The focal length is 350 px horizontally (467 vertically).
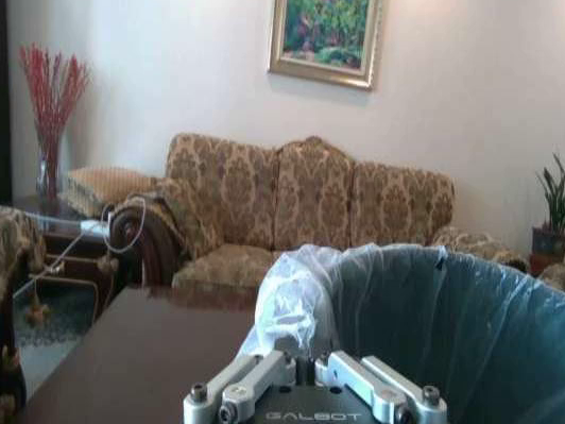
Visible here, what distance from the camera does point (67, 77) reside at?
238.5 centimetres

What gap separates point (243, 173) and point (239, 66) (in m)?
0.66

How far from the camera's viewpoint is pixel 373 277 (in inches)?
10.86

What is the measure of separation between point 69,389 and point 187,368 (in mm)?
262

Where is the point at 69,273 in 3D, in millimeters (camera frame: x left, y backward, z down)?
(1116, -1796, 243)

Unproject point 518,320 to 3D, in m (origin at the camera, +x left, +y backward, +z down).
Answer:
(-0.181, -0.258, 0.062)

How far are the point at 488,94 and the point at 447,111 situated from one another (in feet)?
1.15

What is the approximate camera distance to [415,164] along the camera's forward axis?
108.66 inches

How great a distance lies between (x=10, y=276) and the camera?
3.900ft

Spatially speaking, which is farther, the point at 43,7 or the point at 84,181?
the point at 43,7

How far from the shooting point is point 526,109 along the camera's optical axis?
9.207 feet

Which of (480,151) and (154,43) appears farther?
(480,151)

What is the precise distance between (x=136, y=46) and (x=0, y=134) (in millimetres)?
1010

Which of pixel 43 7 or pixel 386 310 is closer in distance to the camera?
pixel 386 310

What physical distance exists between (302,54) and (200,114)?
82.7 centimetres

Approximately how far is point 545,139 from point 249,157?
247.2 centimetres

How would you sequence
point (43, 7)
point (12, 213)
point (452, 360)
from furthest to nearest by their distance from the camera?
point (43, 7) > point (12, 213) > point (452, 360)

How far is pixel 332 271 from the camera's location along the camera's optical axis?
250mm

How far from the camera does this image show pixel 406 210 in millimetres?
2425

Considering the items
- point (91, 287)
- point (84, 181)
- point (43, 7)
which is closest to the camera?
point (91, 287)

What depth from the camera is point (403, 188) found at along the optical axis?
2.44m

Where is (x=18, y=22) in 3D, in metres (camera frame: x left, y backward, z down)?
(1.801, -2.396, -0.966)

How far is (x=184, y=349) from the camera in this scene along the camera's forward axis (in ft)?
3.17
